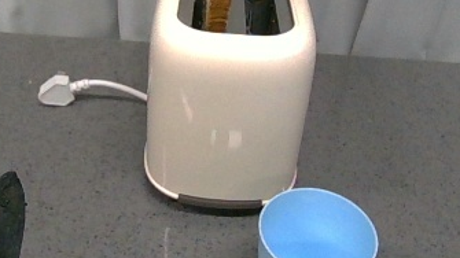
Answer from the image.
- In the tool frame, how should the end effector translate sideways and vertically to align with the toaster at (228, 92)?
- 1.2 centimetres right, 13.5 centimetres down
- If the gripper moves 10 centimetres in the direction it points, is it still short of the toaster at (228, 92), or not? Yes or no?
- yes
